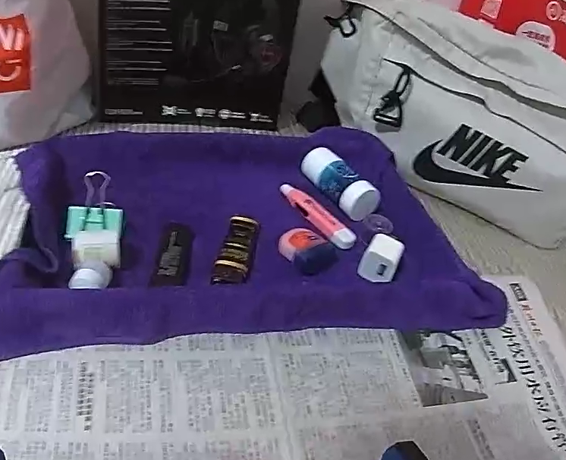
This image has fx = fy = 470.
At what distance from the camera does point column 126, row 123 appear in mm?
~512 mm
What distance separates point column 432, row 253 from the camera in mm?
~387 mm
the depth at point column 92, row 380 in mm?
~251 mm
Point column 542, row 184: less than 700 mm from camera? (Y/N)
Y
Please tell me the depth of point column 432, row 445 as seen from the camera. Measure in mm.
~263 mm
If I drew a straight line from point column 542, row 184 to point column 126, row 123, how long would it be in mm?
~469 mm
Along the viewing direction, how far away is point column 34, row 75 in mm?
~380 mm
I need to know if point column 397, row 363 is closer than 700 mm to the camera. (Y/N)
Y
